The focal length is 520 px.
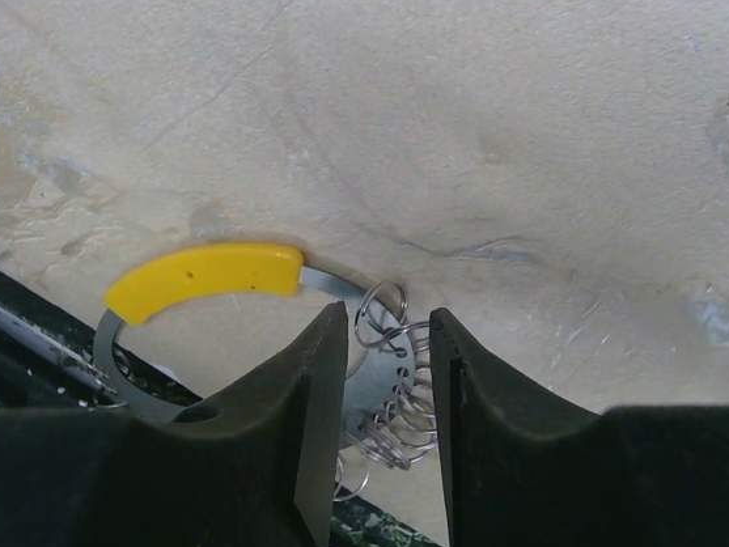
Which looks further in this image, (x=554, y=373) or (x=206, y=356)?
(x=206, y=356)

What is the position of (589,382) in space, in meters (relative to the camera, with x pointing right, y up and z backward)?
(0.074, -0.036, -0.165)

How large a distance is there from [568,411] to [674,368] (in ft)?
0.345

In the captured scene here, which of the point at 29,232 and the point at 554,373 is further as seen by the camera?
the point at 29,232

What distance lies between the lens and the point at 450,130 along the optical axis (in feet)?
0.471

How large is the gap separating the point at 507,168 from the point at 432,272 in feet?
0.131

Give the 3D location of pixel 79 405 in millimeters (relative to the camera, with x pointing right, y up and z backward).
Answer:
(-122, -56, -224)

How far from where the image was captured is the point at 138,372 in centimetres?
21.5

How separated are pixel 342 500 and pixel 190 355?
92 millimetres

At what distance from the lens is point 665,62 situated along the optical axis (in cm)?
12.4

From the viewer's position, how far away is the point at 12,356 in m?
0.225

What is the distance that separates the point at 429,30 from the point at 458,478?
11.0 centimetres

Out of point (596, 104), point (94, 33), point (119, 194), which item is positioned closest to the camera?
point (596, 104)

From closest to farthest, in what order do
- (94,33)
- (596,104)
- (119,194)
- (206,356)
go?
(596,104) < (94,33) < (119,194) < (206,356)

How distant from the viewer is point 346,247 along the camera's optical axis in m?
0.167

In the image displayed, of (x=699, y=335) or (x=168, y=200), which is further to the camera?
(x=168, y=200)

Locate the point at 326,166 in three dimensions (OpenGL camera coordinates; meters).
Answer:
(-0.011, 0.032, -0.157)

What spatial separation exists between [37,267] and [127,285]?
0.136 ft

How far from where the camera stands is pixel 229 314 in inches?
7.43

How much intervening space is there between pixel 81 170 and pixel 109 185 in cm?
1.1

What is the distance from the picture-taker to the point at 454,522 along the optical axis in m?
0.094

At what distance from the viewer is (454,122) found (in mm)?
142

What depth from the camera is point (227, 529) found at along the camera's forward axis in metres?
0.055
